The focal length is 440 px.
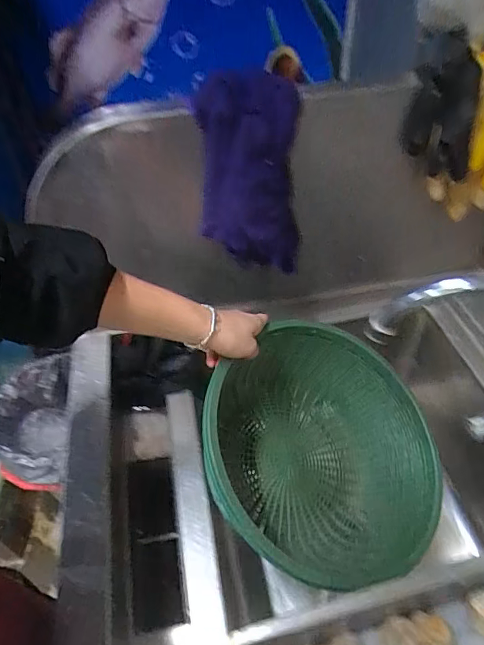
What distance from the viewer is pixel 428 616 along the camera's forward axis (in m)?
0.407

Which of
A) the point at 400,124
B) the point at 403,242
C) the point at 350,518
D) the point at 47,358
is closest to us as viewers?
the point at 400,124

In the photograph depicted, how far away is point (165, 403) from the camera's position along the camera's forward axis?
2.136ft

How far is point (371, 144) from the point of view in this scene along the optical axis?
1.769 ft

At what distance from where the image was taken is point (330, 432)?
644 millimetres

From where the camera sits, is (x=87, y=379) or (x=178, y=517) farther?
(x=87, y=379)

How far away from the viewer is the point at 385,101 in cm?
49.6

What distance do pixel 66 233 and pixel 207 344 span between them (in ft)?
0.574

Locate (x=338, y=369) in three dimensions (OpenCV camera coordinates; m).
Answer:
(0.134, 0.065, 0.617)

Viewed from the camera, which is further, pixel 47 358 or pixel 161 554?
pixel 47 358

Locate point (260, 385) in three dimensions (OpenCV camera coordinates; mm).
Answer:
(27, 89, 624)

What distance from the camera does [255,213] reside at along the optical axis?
53.3cm

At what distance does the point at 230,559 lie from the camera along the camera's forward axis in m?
0.795

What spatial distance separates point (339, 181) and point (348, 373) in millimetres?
258

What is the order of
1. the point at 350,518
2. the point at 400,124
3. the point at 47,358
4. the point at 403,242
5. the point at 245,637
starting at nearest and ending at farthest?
the point at 245,637 → the point at 400,124 → the point at 350,518 → the point at 403,242 → the point at 47,358

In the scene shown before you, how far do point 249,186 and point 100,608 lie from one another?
1.516ft

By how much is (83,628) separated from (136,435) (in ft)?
0.852

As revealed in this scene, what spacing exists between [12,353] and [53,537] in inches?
21.53

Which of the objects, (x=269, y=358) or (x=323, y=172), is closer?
(x=323, y=172)

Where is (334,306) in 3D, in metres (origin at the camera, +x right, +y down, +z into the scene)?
(0.147, -0.025, 0.700)

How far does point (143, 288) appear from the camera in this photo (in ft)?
1.395

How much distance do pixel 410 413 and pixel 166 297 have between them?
0.364 m

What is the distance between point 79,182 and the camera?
50.5cm
